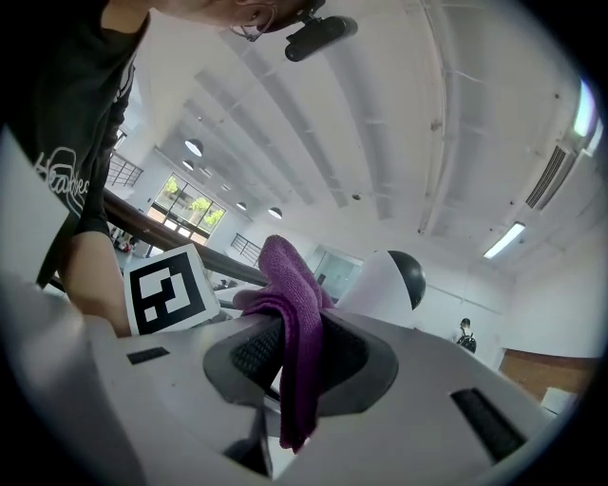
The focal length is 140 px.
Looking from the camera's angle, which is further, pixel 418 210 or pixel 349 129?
pixel 418 210

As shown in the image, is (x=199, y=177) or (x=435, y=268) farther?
(x=199, y=177)

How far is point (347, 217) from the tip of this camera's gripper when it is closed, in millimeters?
5241

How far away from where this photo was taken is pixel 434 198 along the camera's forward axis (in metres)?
2.283

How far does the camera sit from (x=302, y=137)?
2.963 metres

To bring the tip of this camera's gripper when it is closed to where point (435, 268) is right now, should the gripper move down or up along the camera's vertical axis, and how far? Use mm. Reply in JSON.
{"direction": "down", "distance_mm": 719}

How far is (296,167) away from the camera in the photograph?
434.1cm

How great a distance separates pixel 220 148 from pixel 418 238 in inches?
281.08

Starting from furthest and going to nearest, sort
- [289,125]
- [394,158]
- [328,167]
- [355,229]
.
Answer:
[355,229], [328,167], [289,125], [394,158]

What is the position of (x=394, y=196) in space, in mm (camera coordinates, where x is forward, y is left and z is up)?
(3103, -2215, 1024)

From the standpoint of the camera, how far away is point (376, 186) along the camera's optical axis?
3.220 metres

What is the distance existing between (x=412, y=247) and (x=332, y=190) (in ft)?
9.772

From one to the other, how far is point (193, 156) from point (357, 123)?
20.589 feet

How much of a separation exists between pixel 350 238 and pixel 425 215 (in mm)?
2381

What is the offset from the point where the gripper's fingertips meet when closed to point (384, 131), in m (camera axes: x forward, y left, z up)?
(1.828, -1.383, 1.902)

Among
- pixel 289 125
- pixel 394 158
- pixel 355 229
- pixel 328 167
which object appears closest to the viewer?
pixel 394 158

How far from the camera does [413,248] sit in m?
3.456

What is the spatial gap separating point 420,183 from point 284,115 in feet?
10.549

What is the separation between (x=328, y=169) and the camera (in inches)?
147.10

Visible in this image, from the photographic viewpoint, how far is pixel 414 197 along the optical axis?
2.811 meters

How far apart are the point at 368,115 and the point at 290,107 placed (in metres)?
1.655

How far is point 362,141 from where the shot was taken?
2.281 metres

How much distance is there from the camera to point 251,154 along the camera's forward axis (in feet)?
14.068

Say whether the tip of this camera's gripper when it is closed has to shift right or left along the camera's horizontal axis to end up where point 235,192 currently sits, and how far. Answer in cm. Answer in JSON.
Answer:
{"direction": "left", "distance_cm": 357.6}

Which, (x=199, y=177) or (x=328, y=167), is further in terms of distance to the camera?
(x=199, y=177)

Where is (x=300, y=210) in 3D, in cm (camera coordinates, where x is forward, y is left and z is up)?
(649.2, 16.9, 130.8)

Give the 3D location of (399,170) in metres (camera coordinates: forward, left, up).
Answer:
(2.466, -1.955, 1.406)
